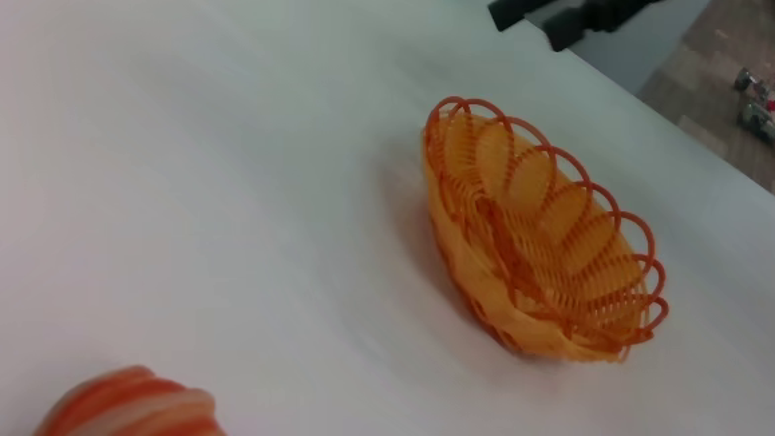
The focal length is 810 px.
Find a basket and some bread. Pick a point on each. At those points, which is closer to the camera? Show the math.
Basket: pixel (542, 250), depth ≈ 46.3 cm
Bread: pixel (127, 403), depth ≈ 22.2 cm
Depths: 22.2 < 46.3
Closer to the camera: bread
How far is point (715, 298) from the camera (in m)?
0.57
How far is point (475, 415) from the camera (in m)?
0.36
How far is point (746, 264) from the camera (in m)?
0.65
